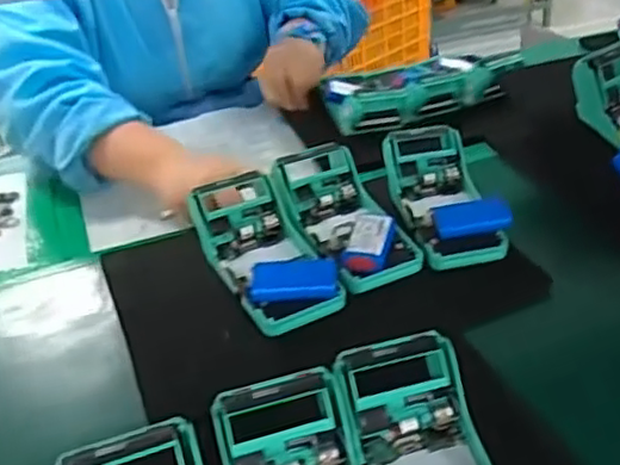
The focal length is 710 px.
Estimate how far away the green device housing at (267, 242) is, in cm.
60.6
